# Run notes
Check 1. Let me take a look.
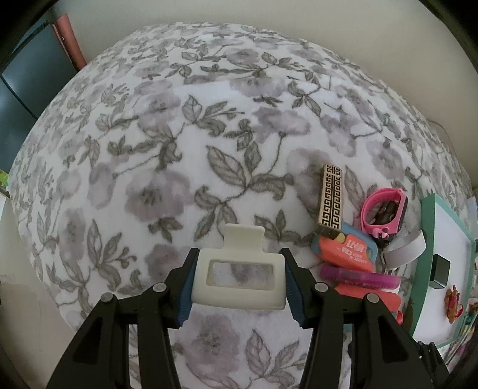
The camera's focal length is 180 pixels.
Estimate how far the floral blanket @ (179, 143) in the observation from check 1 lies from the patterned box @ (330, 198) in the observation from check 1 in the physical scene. 16.3 cm
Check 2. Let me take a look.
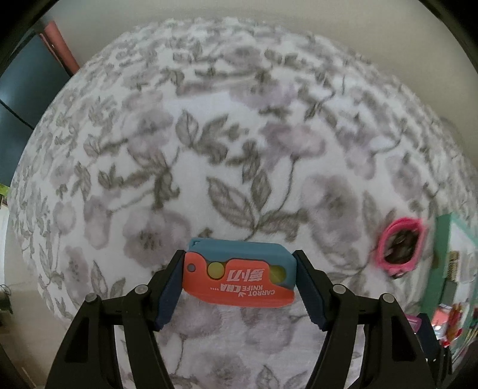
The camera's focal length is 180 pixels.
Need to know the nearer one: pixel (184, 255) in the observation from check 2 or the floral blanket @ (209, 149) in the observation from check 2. Pixel (184, 255) in the observation from check 2
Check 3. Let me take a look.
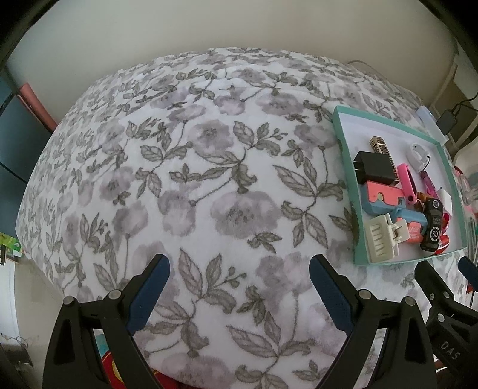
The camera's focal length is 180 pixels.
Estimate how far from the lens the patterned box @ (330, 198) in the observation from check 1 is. 14.2 cm
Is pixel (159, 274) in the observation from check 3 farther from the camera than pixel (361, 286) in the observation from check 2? No
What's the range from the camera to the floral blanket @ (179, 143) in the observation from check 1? 18.8 cm
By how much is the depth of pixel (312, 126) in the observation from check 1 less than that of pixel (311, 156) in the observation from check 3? 3.0 cm
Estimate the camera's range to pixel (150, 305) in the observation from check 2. 6.4 cm
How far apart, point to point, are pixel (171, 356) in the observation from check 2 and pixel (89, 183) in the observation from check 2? 21.7 cm
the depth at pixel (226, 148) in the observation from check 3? 24.4 cm
